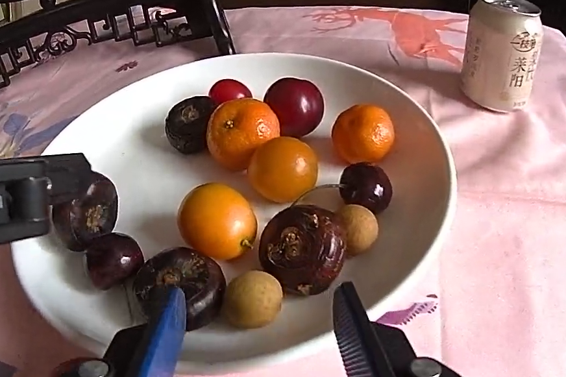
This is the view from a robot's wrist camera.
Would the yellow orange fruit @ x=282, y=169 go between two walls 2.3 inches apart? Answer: yes
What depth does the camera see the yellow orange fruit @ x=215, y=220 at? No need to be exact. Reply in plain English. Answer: The camera is separated from the yellow orange fruit @ x=215, y=220 by 7 inches.
